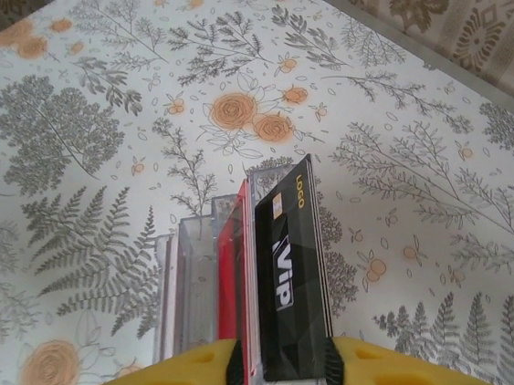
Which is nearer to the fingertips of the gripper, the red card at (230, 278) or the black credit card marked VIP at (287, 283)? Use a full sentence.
When the red card at (230, 278) and the black credit card marked VIP at (287, 283) are compared by distance to the fingertips, the closer is the black credit card marked VIP.
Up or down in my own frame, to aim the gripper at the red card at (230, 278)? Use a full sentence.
To aim directly at the red card at (230, 278), the end effector must shift, in its own frame, down.
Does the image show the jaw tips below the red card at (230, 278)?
Yes.
